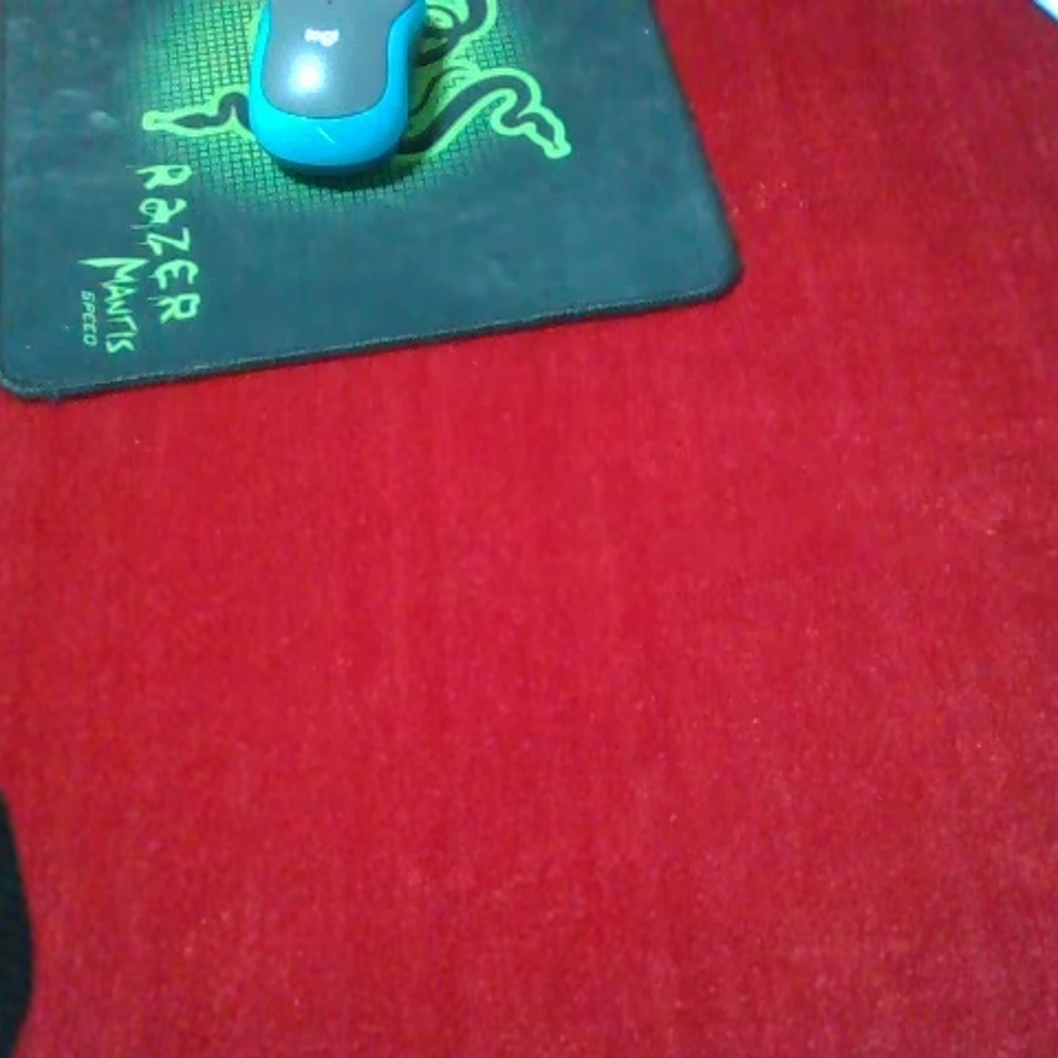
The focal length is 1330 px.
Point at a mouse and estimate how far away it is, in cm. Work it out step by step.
Location: (333, 60)
Edge pixels: (250, 79), (408, 88)
Apparent size = √((408 − 250)² + (88 − 79)²) = 158 px
Real size ≈ 5.3 cm
Depth = focal length × real size / apparent size = 1330 × 5.3 / 158 = 44.6 cm
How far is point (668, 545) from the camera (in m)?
0.400
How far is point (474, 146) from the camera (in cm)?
47.8
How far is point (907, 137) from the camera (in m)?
0.485
